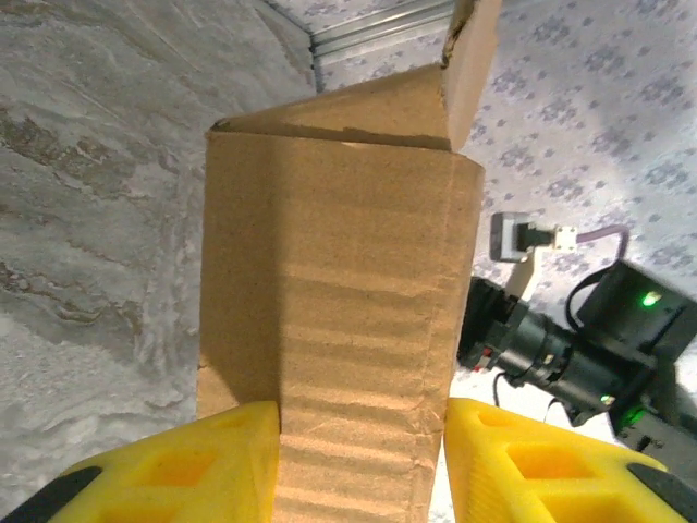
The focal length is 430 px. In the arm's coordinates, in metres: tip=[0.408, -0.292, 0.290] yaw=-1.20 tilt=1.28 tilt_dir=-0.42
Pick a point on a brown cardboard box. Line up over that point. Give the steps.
Brown cardboard box: pixel (338, 327)
Going straight down, the gripper lands at: (359, 423)
Gap right in the image ≈ -0.006 m
Gap up in the image ≈ 0.021 m
Image right, in the arm's axes = (cos(yaw), sin(yaw)) = (cos(-1.20), sin(-1.20)) = (0.362, -0.932)
Image up, in the arm's axes = (-sin(yaw), cos(yaw)) = (0.932, 0.362)
Move = gap right · image right + gap up · image up = -0.006 · (0.362, -0.932) + 0.021 · (0.932, 0.362) = (0.017, 0.013) m
Target = tip + move = (0.408, -0.292) + (0.017, 0.013) = (0.425, -0.279) m
Length of the move = √(0.017² + 0.013²) = 0.021 m
Lined up already (within 0.02 m)? 0.021 ≥ 0.02, so no
